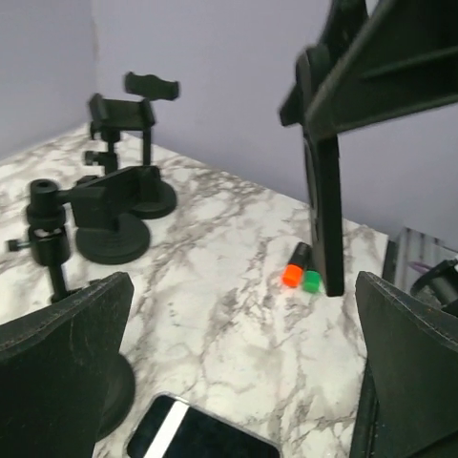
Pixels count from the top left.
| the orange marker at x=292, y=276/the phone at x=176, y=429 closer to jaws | the phone |
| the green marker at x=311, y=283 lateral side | right |
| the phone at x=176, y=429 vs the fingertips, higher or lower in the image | lower |
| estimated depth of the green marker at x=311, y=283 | 58.4 cm |
